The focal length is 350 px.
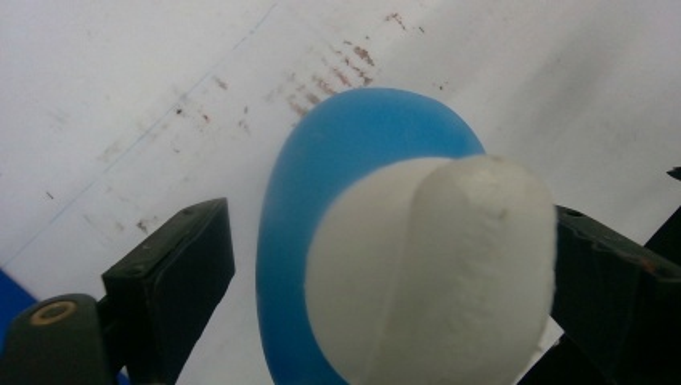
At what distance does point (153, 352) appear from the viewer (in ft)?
0.201

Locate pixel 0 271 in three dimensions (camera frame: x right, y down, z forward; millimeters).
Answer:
(-208, 48, 212)

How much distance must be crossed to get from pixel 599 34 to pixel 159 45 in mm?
301

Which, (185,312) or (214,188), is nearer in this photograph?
(185,312)

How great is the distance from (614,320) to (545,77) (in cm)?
22.4

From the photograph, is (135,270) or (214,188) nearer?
(135,270)

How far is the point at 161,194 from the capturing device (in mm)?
220

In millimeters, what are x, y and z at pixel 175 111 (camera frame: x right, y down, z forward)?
(-105, -52, 220)

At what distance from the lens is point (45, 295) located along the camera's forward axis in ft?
0.705

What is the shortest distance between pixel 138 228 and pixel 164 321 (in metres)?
0.184

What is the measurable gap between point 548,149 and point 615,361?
210mm

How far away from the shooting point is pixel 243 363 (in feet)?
0.743

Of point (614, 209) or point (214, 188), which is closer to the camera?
point (214, 188)

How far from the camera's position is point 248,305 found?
0.742 ft

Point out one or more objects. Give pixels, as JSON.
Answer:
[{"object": "white cap", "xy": [426, 273]}]

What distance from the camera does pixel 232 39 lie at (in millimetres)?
223

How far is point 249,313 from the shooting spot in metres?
0.226

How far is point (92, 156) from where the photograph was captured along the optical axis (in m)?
0.216
